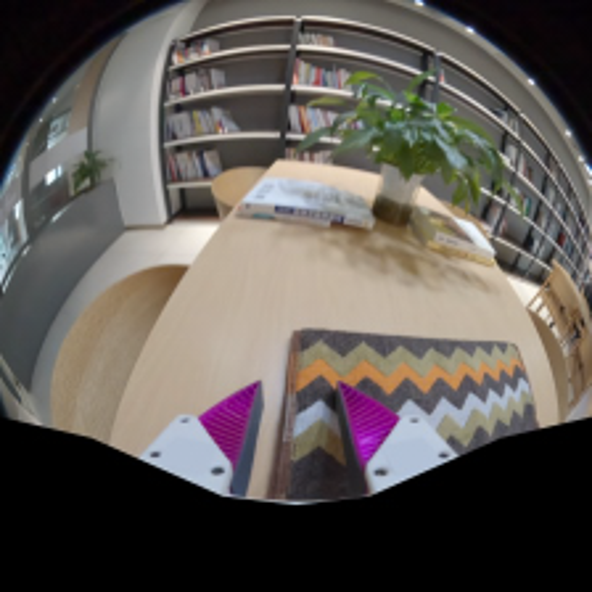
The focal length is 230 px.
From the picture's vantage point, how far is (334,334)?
0.773ft

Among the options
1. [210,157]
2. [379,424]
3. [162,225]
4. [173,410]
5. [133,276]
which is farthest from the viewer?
[162,225]

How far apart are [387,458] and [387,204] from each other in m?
0.514

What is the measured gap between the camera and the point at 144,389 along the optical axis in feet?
0.602

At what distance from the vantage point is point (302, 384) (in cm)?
19.3

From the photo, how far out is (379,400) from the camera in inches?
7.22

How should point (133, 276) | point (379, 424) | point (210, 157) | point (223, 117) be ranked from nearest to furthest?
point (379, 424) → point (133, 276) → point (223, 117) → point (210, 157)

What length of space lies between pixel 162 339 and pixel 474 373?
36.9 centimetres

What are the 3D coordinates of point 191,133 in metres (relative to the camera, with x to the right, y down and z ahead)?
(-0.910, -1.403, 1.469)

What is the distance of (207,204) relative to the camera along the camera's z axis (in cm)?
219.4

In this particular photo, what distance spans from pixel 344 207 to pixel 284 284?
24.5 cm

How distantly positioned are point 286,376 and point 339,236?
29.0cm

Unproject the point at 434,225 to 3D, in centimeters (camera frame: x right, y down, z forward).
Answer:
(30.6, -15.4, 43.0)

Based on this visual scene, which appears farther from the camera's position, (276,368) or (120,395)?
(120,395)

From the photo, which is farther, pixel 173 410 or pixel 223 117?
pixel 223 117

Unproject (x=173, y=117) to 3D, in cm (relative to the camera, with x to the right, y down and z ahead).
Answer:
(-108.8, -156.5, 132.1)

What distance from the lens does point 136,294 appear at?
335mm

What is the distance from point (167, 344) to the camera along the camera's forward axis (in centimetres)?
22.8

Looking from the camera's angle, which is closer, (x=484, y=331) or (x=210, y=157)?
(x=484, y=331)

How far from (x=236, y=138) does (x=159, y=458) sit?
2203mm

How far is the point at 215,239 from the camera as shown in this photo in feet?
1.265

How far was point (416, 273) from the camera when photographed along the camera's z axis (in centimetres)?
35.8

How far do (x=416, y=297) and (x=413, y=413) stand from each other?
0.628ft
